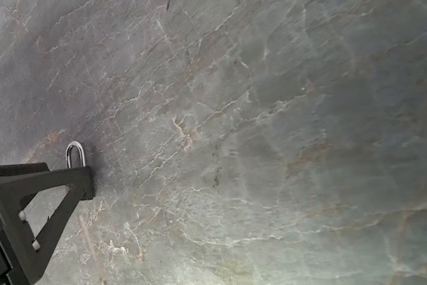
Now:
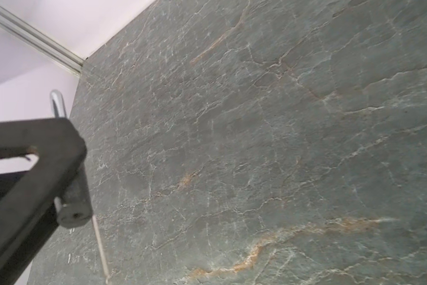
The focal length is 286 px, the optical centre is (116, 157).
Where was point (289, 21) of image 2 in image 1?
out of view
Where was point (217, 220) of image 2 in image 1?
[7, 151]
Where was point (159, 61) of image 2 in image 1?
out of view
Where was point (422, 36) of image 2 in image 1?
out of view
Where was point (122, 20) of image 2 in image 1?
out of view
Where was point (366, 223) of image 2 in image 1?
[56, 135]
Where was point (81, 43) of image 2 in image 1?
out of view
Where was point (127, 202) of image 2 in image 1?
out of view
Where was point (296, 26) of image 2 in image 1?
out of view
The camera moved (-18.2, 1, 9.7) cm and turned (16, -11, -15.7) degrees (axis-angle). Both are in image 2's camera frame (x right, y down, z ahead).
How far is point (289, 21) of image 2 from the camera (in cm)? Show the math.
Match in image 1: out of view, so can't triangulate
Depth by eye ≈ 30.2 cm
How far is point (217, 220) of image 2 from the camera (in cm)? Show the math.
Match in image 1: (7, 151)
Lens distortion: small
With the camera's turn undone = (7, 151) rotated by (-16, 11, 15.7) degrees = (59, 208)
Parallax in x = 59 - 217 = -158 px
Pixels from centre = 59 - 116 = -57 px
Depth = (focal length × move right - pixels from centre × move ahead) / parallax = (286 × (-18.2) - (-57) × 9.7) / (-158) = (-5205.2 - (-552.9)) / (-158) = -4652.3 / (-158) = 29.4 cm
